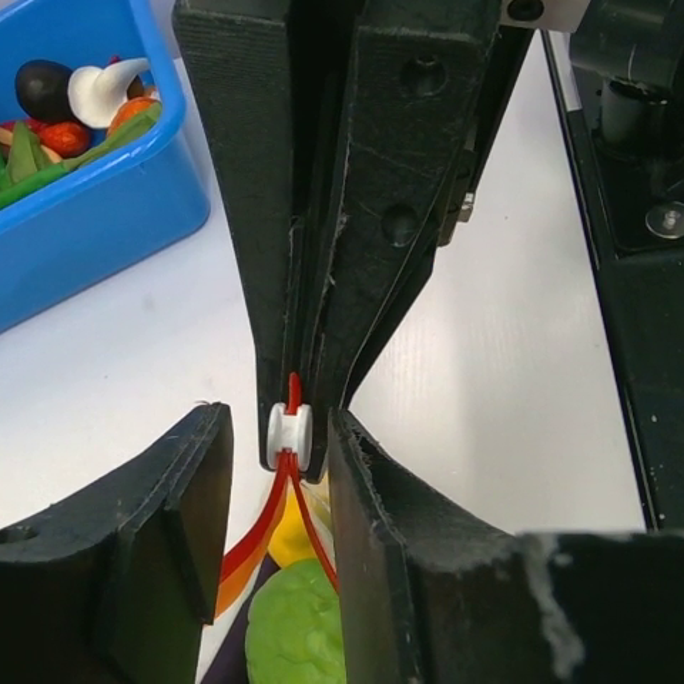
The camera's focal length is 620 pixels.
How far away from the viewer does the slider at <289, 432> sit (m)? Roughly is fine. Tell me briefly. Estimated at 0.16 m.
